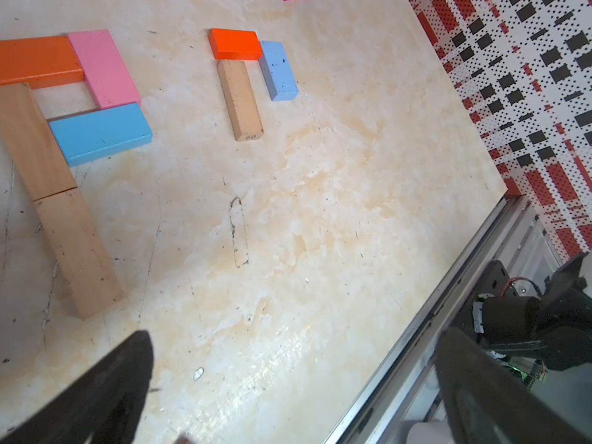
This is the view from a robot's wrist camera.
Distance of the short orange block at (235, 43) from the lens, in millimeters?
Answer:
Roughly 298 mm from the viewpoint.
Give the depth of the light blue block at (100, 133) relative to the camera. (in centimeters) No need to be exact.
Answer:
Roughly 21 cm.
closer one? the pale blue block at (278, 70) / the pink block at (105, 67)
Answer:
It looks like the pink block is nearer.
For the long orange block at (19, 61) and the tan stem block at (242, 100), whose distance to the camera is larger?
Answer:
The tan stem block is further.
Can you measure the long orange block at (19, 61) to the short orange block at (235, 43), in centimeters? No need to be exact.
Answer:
I get 17 cm.
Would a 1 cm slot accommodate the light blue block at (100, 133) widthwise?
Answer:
no
